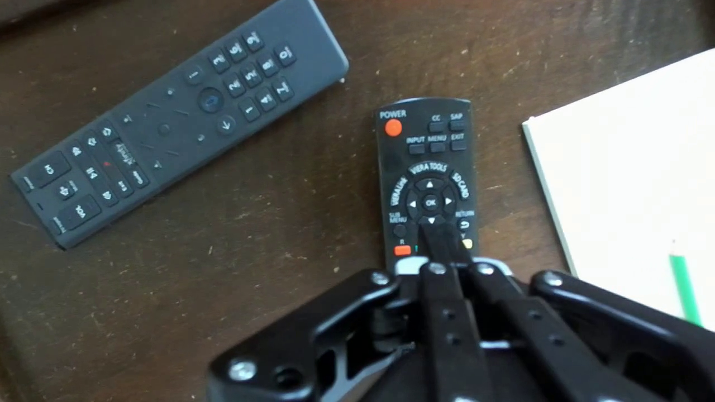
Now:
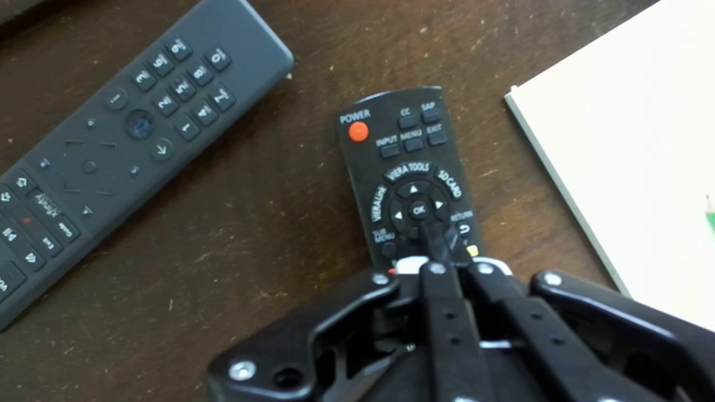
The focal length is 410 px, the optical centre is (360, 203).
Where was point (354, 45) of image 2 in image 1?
[401, 55]
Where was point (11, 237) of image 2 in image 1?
[93, 175]
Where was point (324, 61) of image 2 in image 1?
[372, 65]
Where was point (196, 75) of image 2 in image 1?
[265, 66]
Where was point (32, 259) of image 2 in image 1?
[108, 196]
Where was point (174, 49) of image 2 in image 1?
[249, 40]
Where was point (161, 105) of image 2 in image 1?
[231, 87]
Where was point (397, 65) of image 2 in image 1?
[435, 79]
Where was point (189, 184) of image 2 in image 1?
[239, 153]
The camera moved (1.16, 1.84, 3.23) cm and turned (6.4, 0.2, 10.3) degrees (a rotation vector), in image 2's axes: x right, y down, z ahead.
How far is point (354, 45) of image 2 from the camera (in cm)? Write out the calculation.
In image 1: (401, 55)
Lens distortion: small
Without the rotation = (401, 55) rotated by (-6.4, -0.2, -10.3) degrees = (376, 100)
Disparity in y = 100 − 45 = 55 px
Pixels from centre = 100 − 203 = -103 px
Depth = (focal length × move down − pixels from centre × move ahead) / disparity = (410 × 1.84 − (-103) × 3.23) / 55 = (754.4 − (-332.69)) / 55 = 1087.09 / 55 = 19.8 cm
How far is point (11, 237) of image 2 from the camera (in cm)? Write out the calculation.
In image 1: (93, 175)
Lens distortion: small
Without the rotation = (93, 175) rotated by (-6.4, -0.2, -10.3) degrees = (93, 269)
Disparity in x = 93 − 11 = 82 px
Pixels from centre = 93 − 360 = -267 px
Depth = (focal length × move right − pixels from centre × move ahead) / disparity = (410 × 1.16 − (-267) × 3.23) / 82 = (475.6 − (-862.41)) / 82 = 1338.01 / 82 = 16.3 cm
